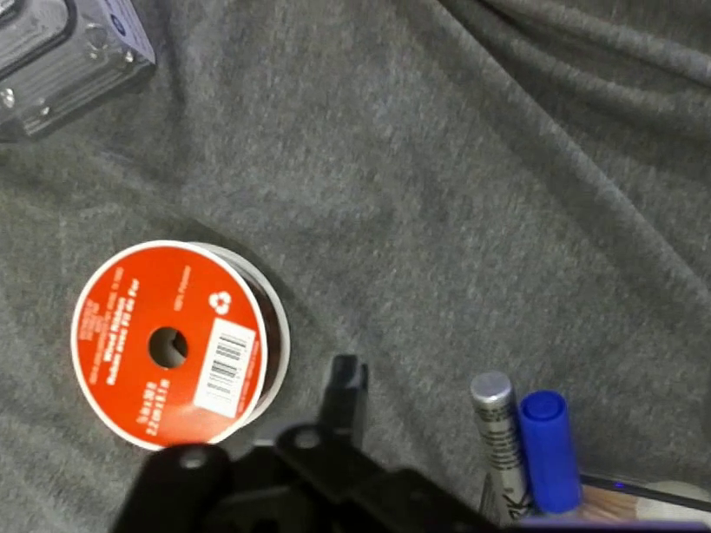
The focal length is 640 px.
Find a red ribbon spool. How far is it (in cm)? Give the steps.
Position in the image: (138, 344)
Opposite edges: (72, 356), (289, 329)
Span in the image = sqrt((289 - 72)^2 + (356 - 329)^2) = 219 px
Physical span ≈ 10.6 cm
Depth = focal length * physical span / span in the image = 640 * 10.6 / 219 = 31.0 cm
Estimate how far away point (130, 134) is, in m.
0.323
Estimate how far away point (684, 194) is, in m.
0.287
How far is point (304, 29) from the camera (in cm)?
30.2
